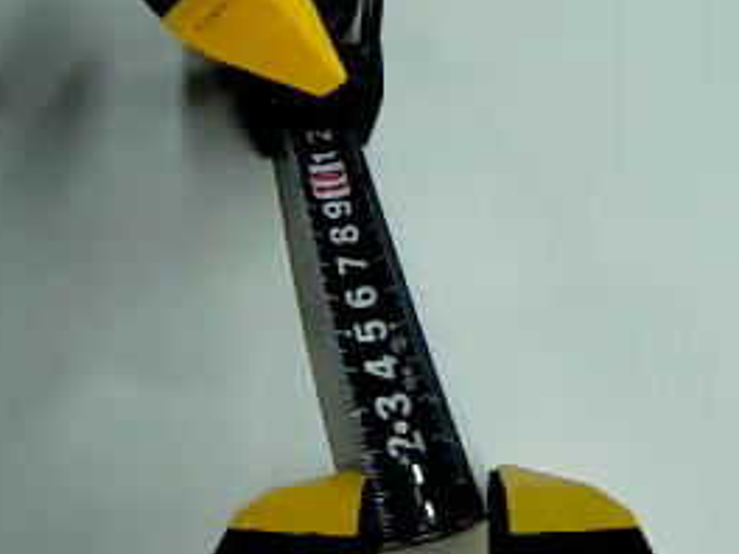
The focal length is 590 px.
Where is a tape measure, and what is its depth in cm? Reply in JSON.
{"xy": [387, 412], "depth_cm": 12.0}
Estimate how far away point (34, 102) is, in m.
0.192
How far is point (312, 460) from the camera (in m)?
0.128
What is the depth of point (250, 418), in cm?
13.2
